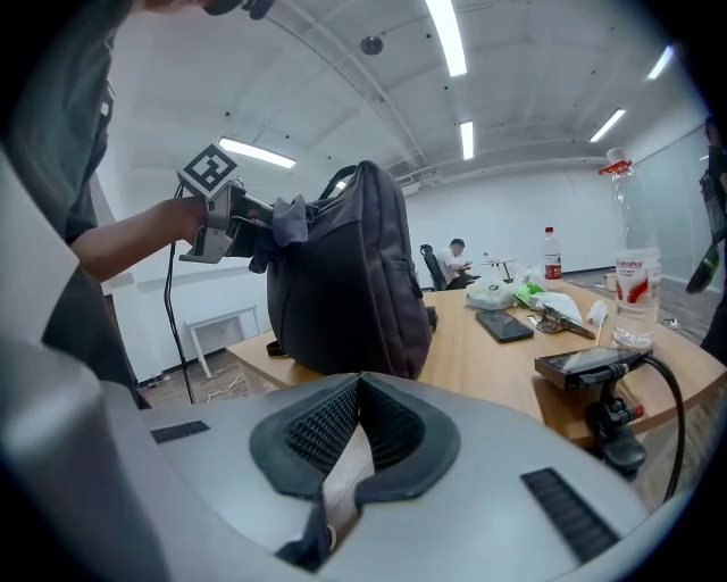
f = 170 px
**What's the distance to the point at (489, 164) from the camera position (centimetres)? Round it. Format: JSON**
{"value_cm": 292}

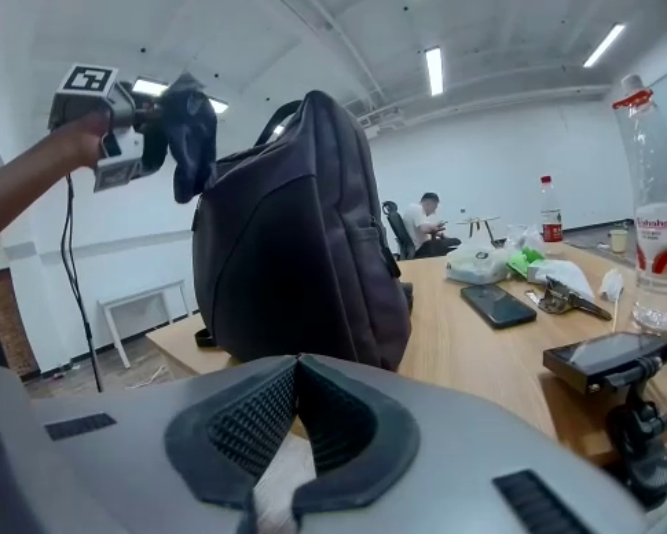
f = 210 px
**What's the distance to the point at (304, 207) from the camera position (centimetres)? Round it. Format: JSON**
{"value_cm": 18}

